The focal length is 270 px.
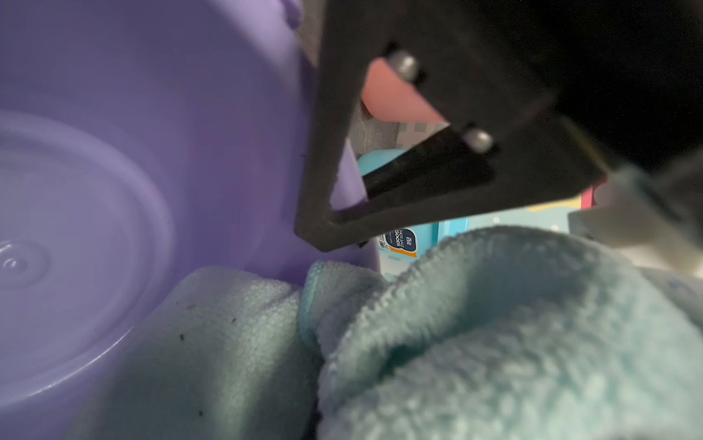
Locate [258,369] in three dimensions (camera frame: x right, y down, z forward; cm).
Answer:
(-2.8, 4.2, 8.3)

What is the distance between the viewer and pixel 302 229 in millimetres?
107

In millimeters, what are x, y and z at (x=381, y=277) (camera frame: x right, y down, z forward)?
(10, 18, 91)

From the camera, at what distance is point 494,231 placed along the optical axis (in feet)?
0.219

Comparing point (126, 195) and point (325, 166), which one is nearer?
point (325, 166)

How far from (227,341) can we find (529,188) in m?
0.093

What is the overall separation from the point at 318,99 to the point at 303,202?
0.038m

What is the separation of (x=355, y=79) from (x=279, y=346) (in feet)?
0.245

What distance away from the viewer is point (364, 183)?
0.097 m

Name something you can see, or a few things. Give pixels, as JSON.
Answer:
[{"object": "ringed purple floor", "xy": [70, 238]}]

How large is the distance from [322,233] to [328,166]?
30 millimetres

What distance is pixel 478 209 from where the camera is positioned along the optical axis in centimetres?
7.6

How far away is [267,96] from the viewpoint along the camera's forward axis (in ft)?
0.243

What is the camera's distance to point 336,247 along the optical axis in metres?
0.110

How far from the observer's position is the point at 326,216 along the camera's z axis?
98mm

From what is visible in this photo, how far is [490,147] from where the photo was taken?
0.063 metres

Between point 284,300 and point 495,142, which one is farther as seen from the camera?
point 284,300

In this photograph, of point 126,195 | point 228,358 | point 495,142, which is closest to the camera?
point 495,142
